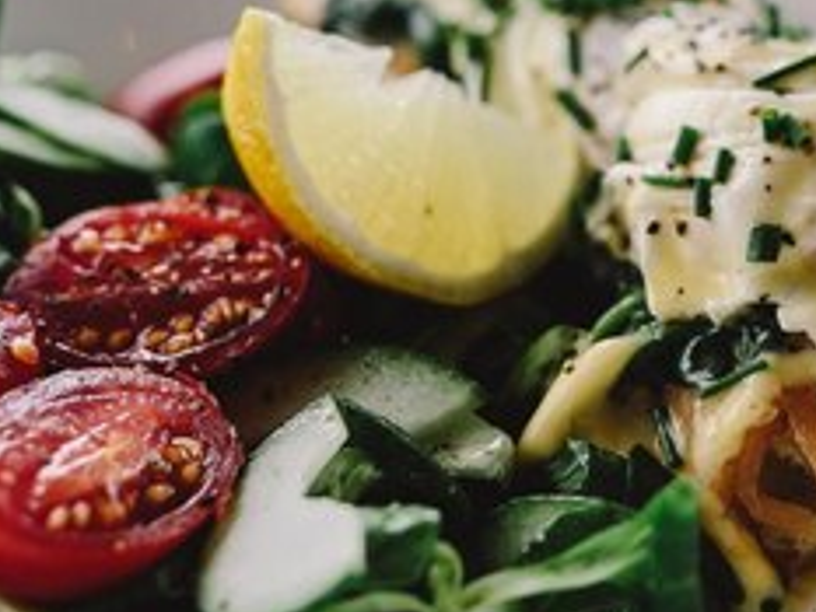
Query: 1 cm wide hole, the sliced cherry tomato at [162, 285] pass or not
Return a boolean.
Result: false
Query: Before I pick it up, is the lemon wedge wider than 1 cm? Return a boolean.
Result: true
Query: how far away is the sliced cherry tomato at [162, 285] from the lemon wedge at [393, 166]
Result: around 3.7 cm
